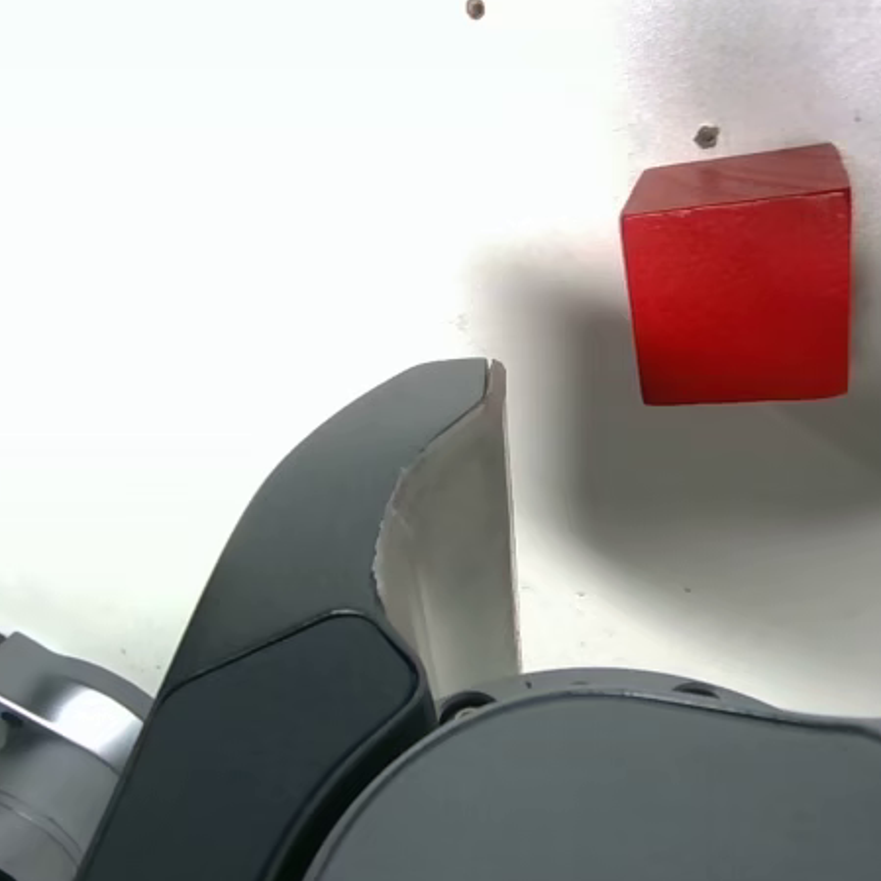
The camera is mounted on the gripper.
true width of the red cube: 0.037 meters
